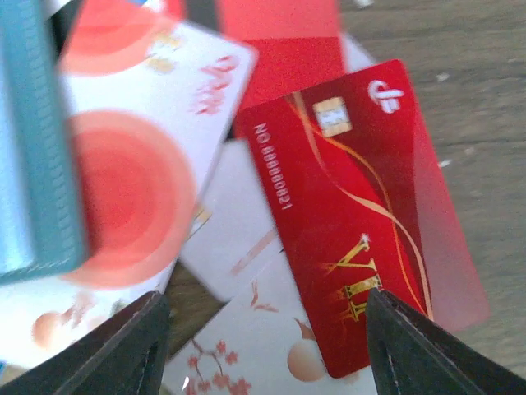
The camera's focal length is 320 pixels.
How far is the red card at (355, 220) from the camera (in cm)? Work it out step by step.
Real span ~ 5.0 cm
Edge pixels: (284, 246), (446, 188)
Span in pixels = sqrt((446 - 284)**2 + (246 - 188)**2) = 172 px
Distance from the camera = focal length * real span / span in pixels = 320 * 5.0 / 172 = 9.3 cm
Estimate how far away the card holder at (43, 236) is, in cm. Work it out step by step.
Real span ~ 7.2 cm
Edge pixels: (43, 18), (43, 276)
Span in pixels = 276 - 18 = 258 px
Distance from the camera = focal length * real span / span in pixels = 320 * 7.2 / 258 = 8.9 cm
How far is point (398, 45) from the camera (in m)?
0.09
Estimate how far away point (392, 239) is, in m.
0.09
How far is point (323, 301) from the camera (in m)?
0.09
